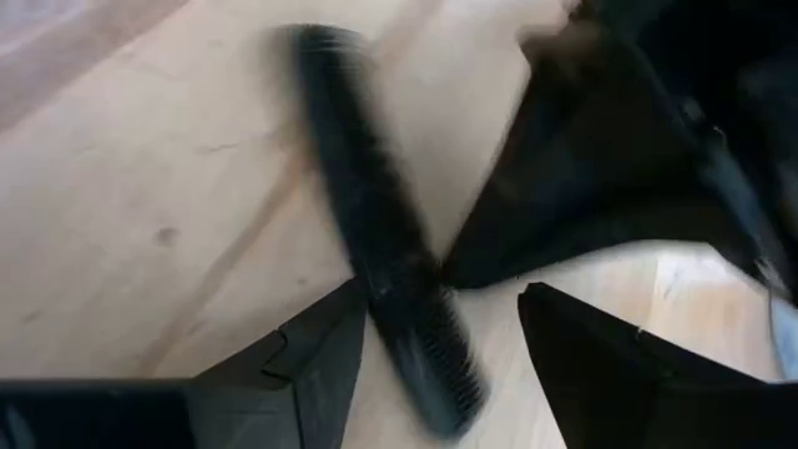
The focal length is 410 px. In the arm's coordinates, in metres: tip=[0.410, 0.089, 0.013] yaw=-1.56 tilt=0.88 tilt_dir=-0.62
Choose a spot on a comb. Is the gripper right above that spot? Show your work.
Comb: pixel (362, 187)
Going straight down, the gripper lands at: (416, 300)
Error right in the picture ≈ -0.021 m
Error up in the picture ≈ 0.030 m
Picture right, in the arm's axes = (cos(yaw), sin(yaw)) = (cos(-1.56), sin(-1.56)) = (0.011, -1.000)
Picture up, in the arm's axes = (-sin(yaw), cos(yaw)) = (1.000, 0.011)
Move = error right * picture right + error up * picture up = -0.021 * (0.011, -1.000) + 0.030 * (1.000, 0.011) = (0.030, 0.021) m
Goal = tip + move = (0.410, 0.089) + (0.030, 0.021) = (0.440, 0.110) m
Length of the move = sqrt(0.030^2 + 0.021^2) = 0.037 m
Lined up (within 0.02 m)? 0.037 >= 0.02, so no
